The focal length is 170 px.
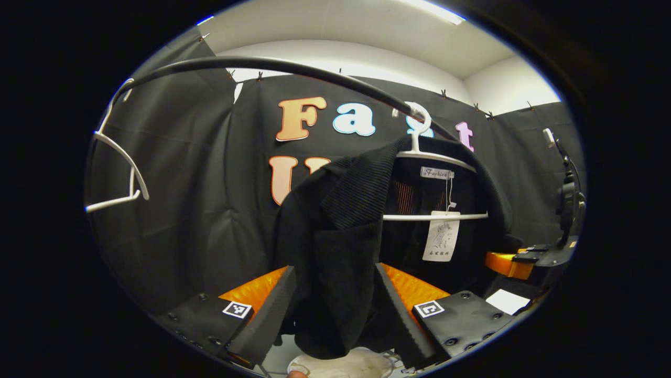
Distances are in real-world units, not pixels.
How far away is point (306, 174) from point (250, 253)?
1.944 ft

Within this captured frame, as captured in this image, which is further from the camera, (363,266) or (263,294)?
(363,266)

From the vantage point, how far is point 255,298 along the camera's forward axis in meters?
0.078

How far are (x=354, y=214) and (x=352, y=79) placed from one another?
0.173 metres

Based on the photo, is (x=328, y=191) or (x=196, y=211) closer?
(x=328, y=191)

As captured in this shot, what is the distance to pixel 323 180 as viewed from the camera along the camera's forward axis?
218mm

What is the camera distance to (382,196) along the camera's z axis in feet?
0.565

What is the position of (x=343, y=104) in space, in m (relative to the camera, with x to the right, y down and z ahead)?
(0.050, -0.538, 0.795)

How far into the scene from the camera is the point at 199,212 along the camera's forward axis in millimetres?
582

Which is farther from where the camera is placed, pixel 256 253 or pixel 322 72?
pixel 256 253

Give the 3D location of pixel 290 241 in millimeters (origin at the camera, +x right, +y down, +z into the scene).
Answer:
(-62, 80, 219)

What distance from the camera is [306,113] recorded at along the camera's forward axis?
0.789m

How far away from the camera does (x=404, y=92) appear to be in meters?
0.839

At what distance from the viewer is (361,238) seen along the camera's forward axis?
0.569 feet

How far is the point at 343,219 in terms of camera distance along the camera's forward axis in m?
0.186

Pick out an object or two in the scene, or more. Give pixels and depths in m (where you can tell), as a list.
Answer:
- white sheet (507, 302)
- paper tag (442, 240): 0.192 m
- black ribbed knit cardigan (335, 231): 0.188 m
- black clothes rail (273, 64)
- empty white hanger (118, 173)

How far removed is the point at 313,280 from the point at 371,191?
0.538 feet

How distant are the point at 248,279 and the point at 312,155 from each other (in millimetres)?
893
